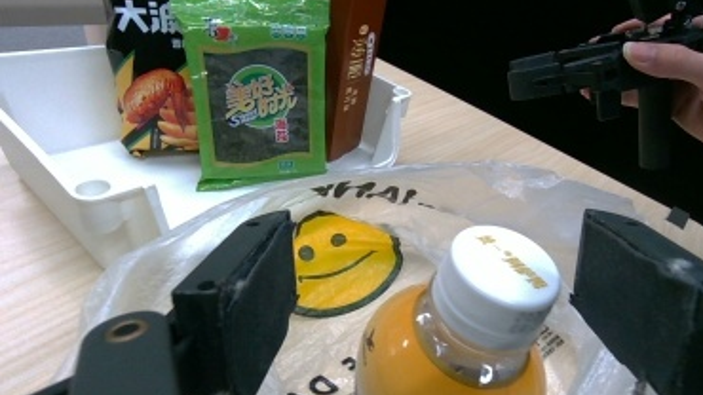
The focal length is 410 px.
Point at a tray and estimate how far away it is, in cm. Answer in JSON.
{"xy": [118, 198], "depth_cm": 21.4}
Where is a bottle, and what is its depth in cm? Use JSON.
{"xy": [449, 371], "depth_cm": 11.0}
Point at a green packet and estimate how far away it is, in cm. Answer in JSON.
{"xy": [253, 35], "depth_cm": 31.4}
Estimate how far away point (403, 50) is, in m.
1.311
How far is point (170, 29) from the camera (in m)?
0.313
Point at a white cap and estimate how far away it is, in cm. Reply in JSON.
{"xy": [496, 282], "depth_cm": 9.9}
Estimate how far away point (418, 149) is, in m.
0.495
